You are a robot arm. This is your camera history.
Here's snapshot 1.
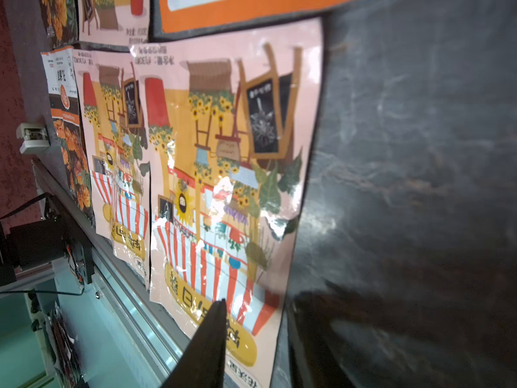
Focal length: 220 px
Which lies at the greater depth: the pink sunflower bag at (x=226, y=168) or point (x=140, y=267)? Point (x=140, y=267)
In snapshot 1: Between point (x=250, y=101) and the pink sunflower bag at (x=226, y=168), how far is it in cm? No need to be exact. Approx. 3 centimeters
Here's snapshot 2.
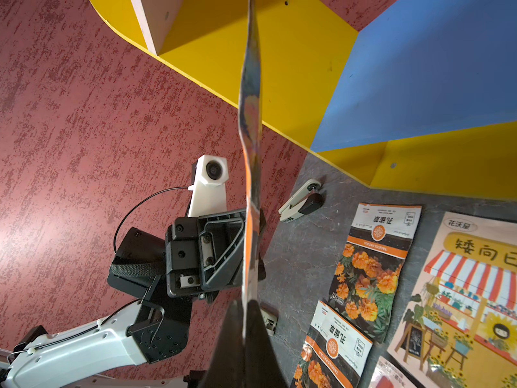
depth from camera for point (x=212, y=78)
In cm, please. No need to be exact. Approx. 30 centimeters
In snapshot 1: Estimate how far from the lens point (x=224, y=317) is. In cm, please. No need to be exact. Approx. 9 centimeters
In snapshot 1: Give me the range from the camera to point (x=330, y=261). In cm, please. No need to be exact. Approx. 8 centimeters
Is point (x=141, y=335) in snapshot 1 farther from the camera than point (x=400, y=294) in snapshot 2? Nope
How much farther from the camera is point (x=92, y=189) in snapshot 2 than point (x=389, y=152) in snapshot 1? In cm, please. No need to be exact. 51 centimeters
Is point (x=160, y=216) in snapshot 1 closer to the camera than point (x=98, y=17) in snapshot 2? Yep
